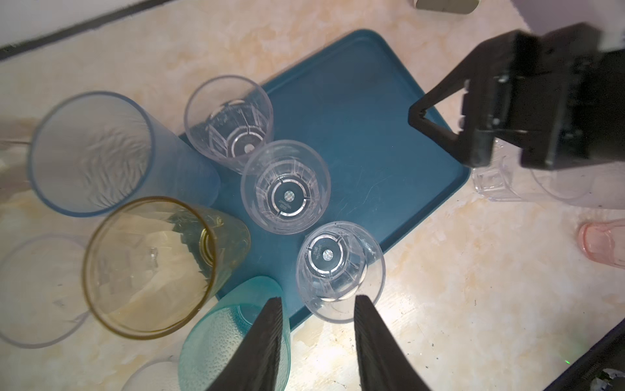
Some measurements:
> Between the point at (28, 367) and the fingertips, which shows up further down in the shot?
the point at (28, 367)
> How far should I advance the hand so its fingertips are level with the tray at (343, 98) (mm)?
282 mm
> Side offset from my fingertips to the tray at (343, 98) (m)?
0.04 m right
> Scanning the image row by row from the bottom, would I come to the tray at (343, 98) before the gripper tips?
no
